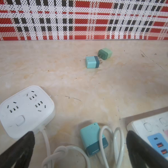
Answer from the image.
1. Quick one: lateral offset from the jaws to the blue plug near <93, 140>? Roughly is fine.
right: 0.03 m
2. Side offset from my fingertips to the strip near <153, 128>? Roughly is fine.
right: 0.15 m
3. How far ahead of your fingertips is the blue plug near <93, 140>, counting only the way the gripper faces? Roughly is fine.
approximately 0.05 m
4. how far ahead along the gripper direction is the strip near <153, 128>
Roughly is fine.
approximately 0.07 m
